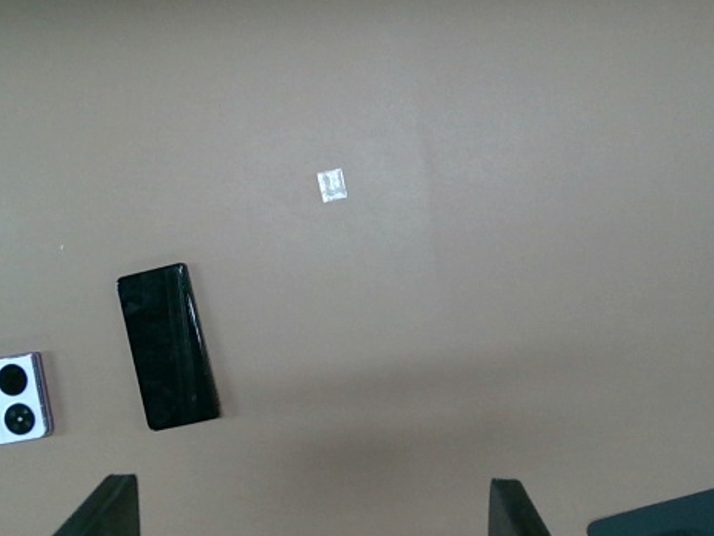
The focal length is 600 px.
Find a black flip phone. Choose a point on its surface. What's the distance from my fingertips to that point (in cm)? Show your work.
Where the fingertips would meet: at (315, 491), depth ≈ 16.4 cm
Black flip phone: at (169, 352), depth ≈ 58.7 cm
Forward = object depth - fingertip depth = 58.7 - 16.4 = 42.3 cm
Right of the fingertips ≈ -17.1 cm
Down from the fingertips ≈ 2.3 cm
Distance = sqrt(forward^2 + right^2 + down^2) = sqrt(42.3^2 + (-17.1)^2 + 2.3^2) = 45.7 cm
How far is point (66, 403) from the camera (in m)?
0.601
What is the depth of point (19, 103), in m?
0.595
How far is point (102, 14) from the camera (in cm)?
58.7
